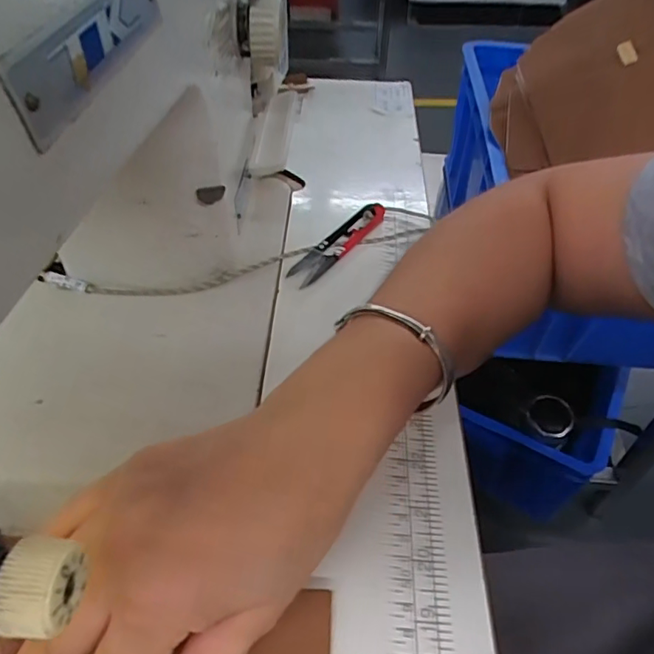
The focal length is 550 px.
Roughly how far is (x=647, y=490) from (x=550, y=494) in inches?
11.73

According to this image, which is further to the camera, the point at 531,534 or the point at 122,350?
the point at 531,534

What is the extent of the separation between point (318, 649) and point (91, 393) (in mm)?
179

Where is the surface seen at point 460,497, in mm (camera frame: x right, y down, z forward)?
(66, 84, 274)

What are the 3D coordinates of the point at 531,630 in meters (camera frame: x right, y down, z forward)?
(0.142, 0.210, 0.384)

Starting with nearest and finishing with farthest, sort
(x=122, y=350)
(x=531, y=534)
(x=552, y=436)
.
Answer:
(x=122, y=350), (x=552, y=436), (x=531, y=534)

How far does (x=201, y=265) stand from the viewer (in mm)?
357

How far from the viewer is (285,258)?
15.40 inches

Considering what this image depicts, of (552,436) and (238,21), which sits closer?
(238,21)

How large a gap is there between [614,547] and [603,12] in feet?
2.022

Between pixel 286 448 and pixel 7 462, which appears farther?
pixel 7 462

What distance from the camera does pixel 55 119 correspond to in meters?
0.151

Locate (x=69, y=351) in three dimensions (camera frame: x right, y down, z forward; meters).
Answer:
(-0.153, 0.015, 0.329)

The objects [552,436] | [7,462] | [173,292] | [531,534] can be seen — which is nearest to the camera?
[7,462]

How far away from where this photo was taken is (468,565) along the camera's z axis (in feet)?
0.823

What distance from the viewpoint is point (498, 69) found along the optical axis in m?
0.911

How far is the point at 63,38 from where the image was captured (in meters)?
0.157

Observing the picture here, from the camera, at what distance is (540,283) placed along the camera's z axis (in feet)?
1.048

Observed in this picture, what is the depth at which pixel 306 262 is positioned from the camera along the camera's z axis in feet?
1.269

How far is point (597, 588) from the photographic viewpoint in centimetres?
41.4

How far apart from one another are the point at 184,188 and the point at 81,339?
0.111 m

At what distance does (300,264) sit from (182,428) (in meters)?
0.145

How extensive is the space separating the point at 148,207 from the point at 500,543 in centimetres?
92.5
